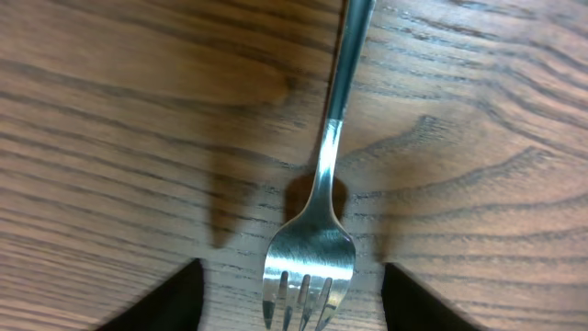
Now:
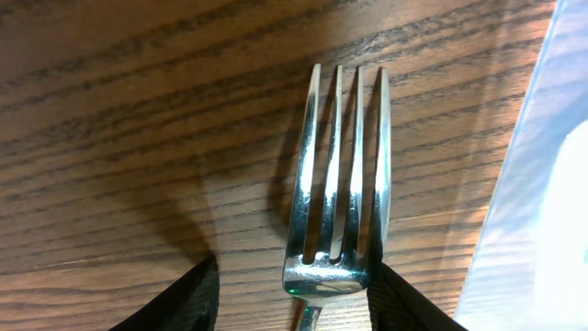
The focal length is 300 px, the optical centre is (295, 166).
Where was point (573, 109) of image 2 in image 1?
out of view
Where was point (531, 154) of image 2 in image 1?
out of view
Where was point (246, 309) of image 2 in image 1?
out of view
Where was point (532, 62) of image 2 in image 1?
out of view
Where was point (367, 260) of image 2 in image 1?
moved
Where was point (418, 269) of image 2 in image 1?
out of view
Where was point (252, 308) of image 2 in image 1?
out of view
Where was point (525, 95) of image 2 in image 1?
out of view
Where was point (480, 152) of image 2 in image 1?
out of view
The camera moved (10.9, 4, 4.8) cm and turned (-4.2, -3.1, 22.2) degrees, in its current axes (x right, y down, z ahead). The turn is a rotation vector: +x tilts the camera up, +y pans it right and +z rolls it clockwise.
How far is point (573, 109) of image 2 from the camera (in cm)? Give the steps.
In image 1: out of view, so can't triangulate
Estimated depth ~ 7.6 cm
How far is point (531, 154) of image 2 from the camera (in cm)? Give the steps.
In image 1: out of view, so can't triangulate
Estimated depth ~ 8.2 cm
